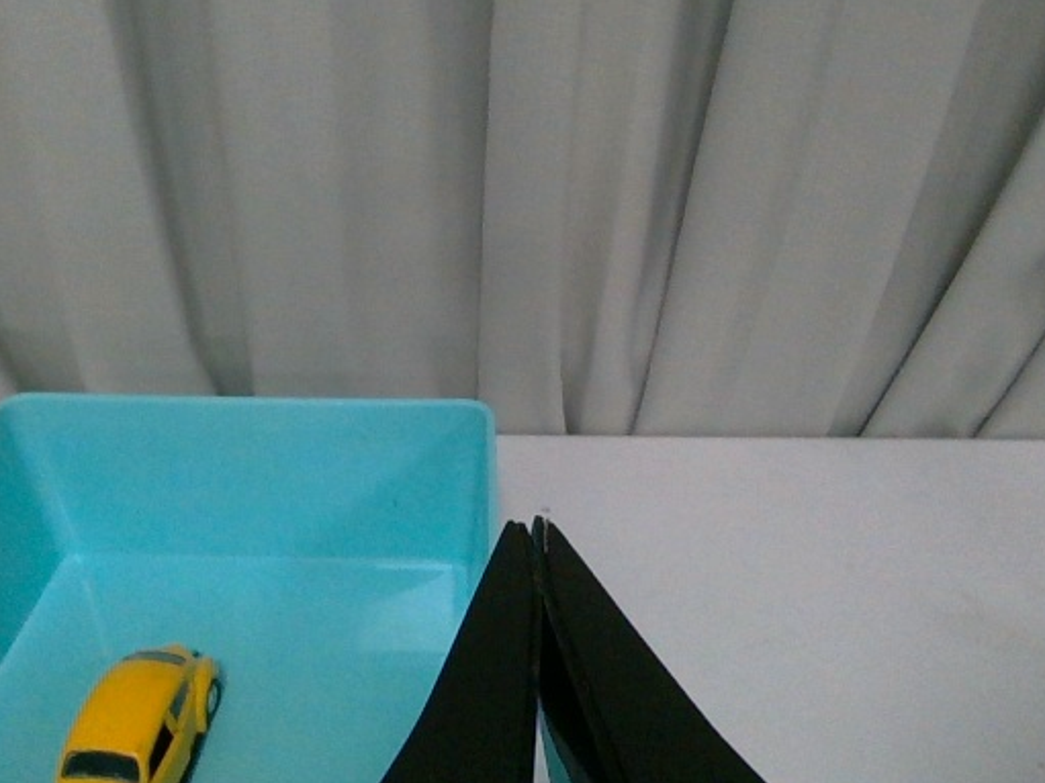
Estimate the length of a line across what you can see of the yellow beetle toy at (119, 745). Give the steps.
True size ≈ 4.9 cm
Edge pixels: (71, 725), (186, 774)
Size in pixels = √((186 - 71)² + (774 - 725)²) = 125 px
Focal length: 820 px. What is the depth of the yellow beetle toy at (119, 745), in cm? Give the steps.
Depth = focal length · true size / size in pixels = 820 · 4.9 / 125 = 32.1 cm
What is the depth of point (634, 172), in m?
0.439
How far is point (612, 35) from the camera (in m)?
0.400
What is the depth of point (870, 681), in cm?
38.2
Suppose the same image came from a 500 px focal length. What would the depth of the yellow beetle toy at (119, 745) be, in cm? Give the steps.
Depth = focal length · true size / size in pixels = 500 · 4.9 / 125 = 19.6 cm
